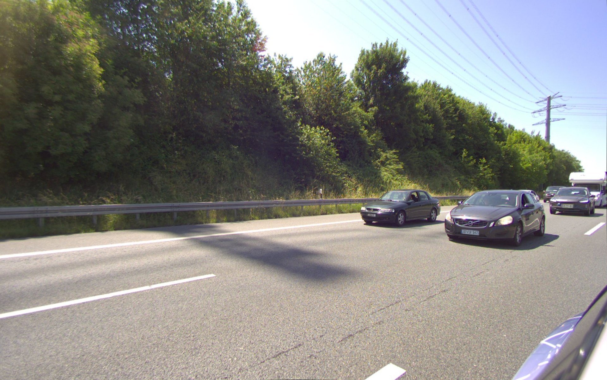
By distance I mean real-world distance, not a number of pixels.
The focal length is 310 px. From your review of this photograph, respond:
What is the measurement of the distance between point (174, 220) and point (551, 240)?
40.7ft

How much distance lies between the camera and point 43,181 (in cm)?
1311

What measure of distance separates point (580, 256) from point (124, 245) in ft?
34.3

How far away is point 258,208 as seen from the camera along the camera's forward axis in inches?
581

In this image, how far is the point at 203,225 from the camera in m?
11.6

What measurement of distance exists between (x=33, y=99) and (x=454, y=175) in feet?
137

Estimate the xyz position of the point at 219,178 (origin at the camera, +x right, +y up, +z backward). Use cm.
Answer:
(-471, 46, -1843)

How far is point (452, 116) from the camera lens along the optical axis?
4970 centimetres

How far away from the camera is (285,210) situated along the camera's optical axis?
51.3 feet

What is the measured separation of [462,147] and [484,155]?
5.99m

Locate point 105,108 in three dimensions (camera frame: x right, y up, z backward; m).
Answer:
(-9.10, 3.52, -14.71)

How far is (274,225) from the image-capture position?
38.3 ft

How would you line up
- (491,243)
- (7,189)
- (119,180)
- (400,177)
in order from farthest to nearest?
(400,177) > (119,180) > (7,189) > (491,243)

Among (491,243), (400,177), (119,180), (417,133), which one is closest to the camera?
(491,243)

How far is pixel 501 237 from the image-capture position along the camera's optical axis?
786 cm

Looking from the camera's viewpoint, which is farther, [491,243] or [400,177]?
[400,177]

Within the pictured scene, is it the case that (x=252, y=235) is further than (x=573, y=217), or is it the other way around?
(x=573, y=217)

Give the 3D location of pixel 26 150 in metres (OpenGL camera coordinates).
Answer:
(-10.24, 1.28, -11.76)

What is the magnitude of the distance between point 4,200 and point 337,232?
11905mm

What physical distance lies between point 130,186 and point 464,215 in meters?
14.1

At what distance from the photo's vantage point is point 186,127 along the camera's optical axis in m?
20.0

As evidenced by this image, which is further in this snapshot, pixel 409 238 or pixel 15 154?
pixel 15 154

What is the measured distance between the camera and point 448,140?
44.9 meters
